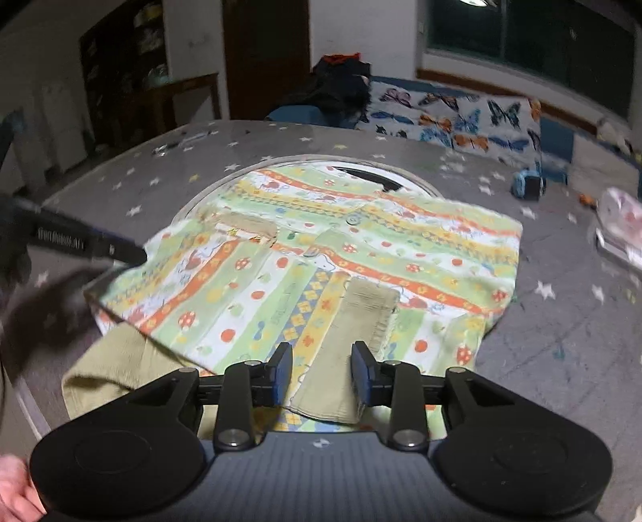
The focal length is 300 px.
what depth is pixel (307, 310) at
19.0 centimetres.
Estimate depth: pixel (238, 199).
33.7 centimetres.
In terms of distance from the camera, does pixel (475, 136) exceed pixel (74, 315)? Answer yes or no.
Yes.
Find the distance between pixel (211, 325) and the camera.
17.3 centimetres.
